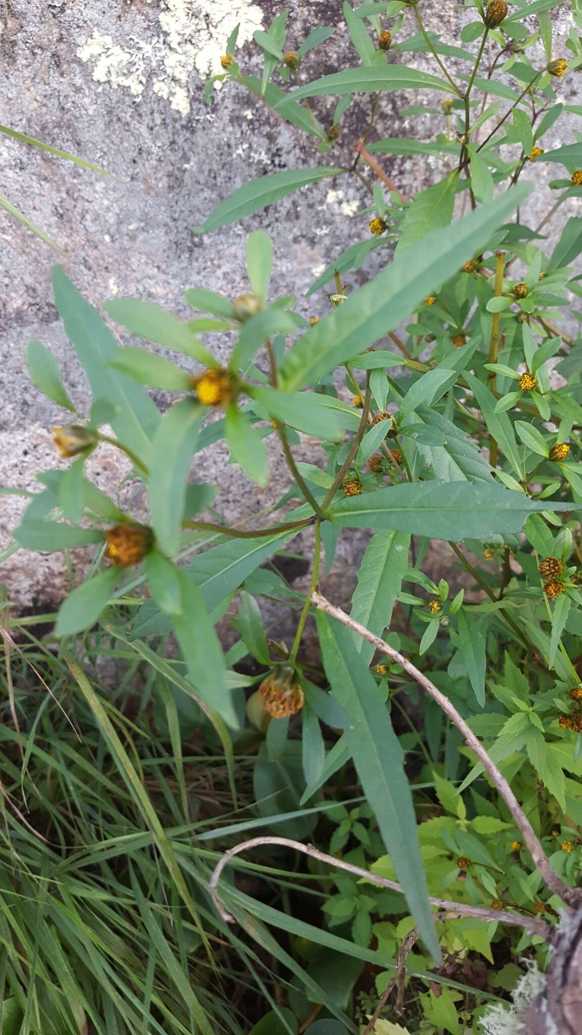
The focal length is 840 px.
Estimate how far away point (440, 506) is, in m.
0.259
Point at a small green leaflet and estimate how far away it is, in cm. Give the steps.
Position in the image: (379, 763)
Endpoints: (320, 611), (438, 955)
Apparent size = sqrt((438 - 320)**2 + (955 - 611)**2) = 364 px
True size ~ 10.3 cm
Depth = focal length * true size / apparent size = 840 * 10.3 / 364 = 23.8 cm
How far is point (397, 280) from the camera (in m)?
0.210
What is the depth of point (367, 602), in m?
0.317
